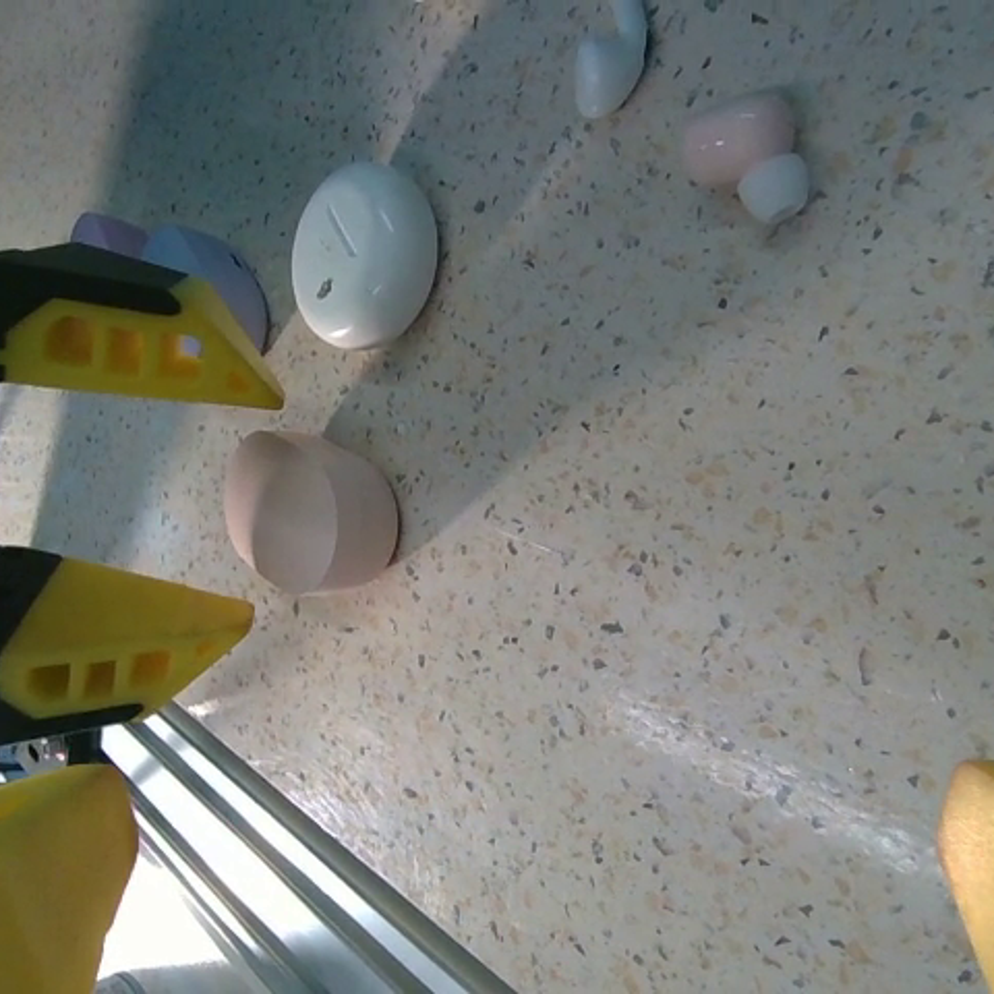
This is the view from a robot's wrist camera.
Prompt: What's the distance from the claw tips to the glossy white oval case at [365, 239]?
(1) 0.04 metres
(2) 0.16 metres
(3) 0.08 metres
Response: (2)

Prompt: Would moving the gripper 0.3 metres in its pointing direction leave it still before the pale pink pebble-shaped charging case at [309, 508]?
(1) No
(2) Yes
Response: (1)

Prompt: If the jaws kept going straight ahead, would they pass within 0.04 metres of the pale pink pebble-shaped charging case at [309, 508]?
(1) Yes
(2) No
Response: (2)

